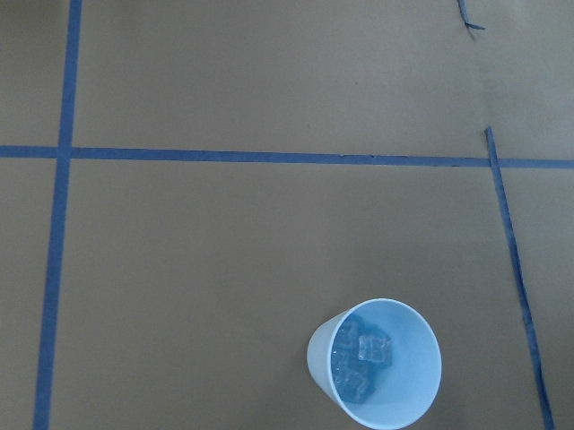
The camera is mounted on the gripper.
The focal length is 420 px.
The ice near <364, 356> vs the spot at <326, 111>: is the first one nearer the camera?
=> Yes
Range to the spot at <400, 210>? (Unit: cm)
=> 38.4 cm
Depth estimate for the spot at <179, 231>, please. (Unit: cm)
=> 33.4 cm
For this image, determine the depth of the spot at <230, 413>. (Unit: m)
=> 0.307 m
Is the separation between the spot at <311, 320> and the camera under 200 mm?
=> No
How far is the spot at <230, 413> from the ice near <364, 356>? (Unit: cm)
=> 10.8 cm
